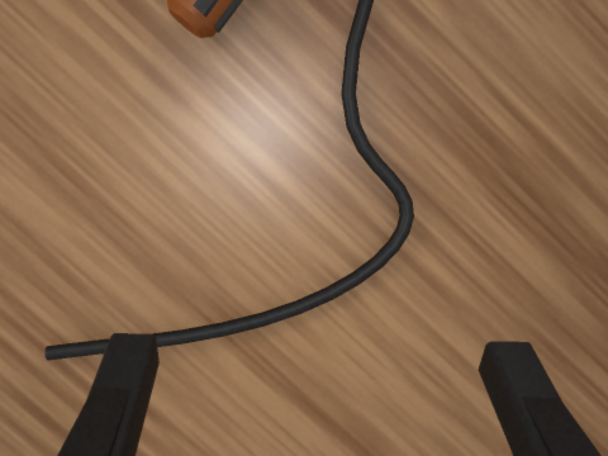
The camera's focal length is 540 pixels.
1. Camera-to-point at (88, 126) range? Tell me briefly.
201 mm, roughly.
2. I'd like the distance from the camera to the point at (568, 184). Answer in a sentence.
Its depth is about 220 mm.
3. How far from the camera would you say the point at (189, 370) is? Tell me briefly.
Looks like 212 mm.
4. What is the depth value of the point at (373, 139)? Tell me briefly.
211 mm or so.
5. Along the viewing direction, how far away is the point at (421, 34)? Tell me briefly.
209 mm.
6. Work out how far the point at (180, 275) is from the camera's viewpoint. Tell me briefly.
Maybe 209 mm.
